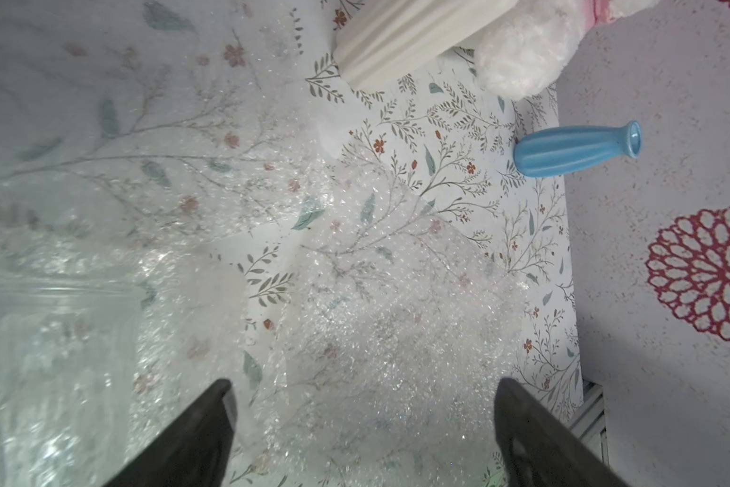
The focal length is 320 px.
Edge to edge, the small blue vase spans 4.9 centimetres.
